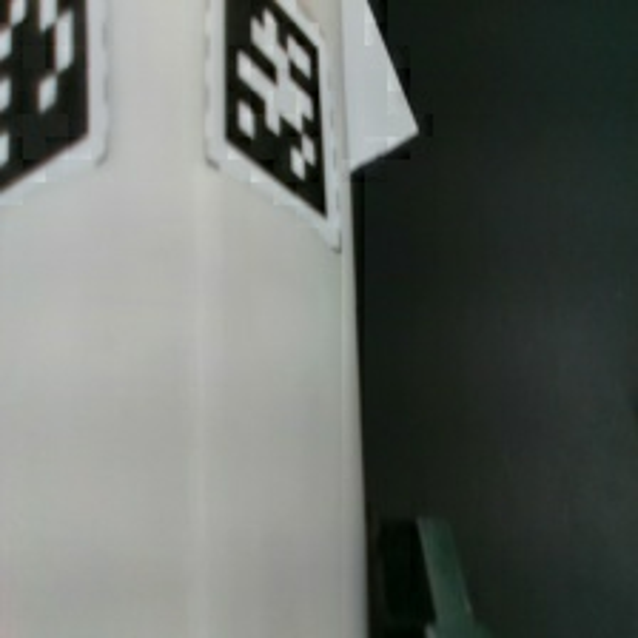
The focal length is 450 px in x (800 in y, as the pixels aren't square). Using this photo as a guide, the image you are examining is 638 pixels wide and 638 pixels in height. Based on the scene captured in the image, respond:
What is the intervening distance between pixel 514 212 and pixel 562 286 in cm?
3.6

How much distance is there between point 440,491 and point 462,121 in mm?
141

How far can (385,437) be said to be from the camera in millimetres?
230

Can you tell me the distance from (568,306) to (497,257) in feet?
0.127

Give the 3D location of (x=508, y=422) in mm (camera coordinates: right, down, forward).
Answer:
(92, 31, 225)

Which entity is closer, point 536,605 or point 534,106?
point 536,605

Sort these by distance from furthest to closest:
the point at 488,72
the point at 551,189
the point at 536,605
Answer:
1. the point at 488,72
2. the point at 551,189
3. the point at 536,605

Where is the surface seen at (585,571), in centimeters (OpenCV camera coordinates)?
(11.7, 6.4, 20.1)

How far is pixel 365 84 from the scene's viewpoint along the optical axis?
0.308 m

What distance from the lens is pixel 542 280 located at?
0.248 metres

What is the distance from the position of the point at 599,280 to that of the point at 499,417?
2.93 inches

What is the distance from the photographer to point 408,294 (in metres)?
0.254

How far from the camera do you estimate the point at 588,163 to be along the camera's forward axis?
0.882 feet

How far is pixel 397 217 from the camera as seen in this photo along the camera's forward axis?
271mm

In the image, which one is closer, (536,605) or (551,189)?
(536,605)

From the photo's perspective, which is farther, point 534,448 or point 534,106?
point 534,106

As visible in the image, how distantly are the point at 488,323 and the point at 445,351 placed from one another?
0.025 meters

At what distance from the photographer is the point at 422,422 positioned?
0.756 ft

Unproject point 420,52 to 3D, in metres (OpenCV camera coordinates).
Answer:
(0.067, -0.102, 0.312)

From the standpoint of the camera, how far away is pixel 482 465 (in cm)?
22.0

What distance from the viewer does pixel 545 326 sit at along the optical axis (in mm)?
239

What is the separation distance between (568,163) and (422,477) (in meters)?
0.145

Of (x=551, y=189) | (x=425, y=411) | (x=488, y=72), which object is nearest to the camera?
(x=425, y=411)
